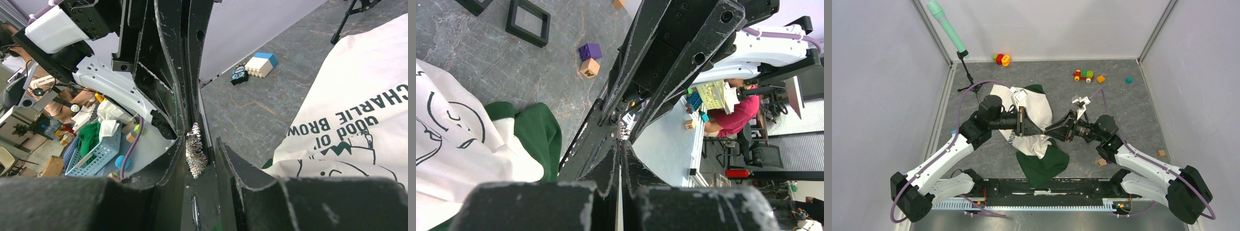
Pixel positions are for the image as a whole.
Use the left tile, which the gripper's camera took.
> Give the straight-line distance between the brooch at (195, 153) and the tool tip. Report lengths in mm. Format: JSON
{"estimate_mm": 10}
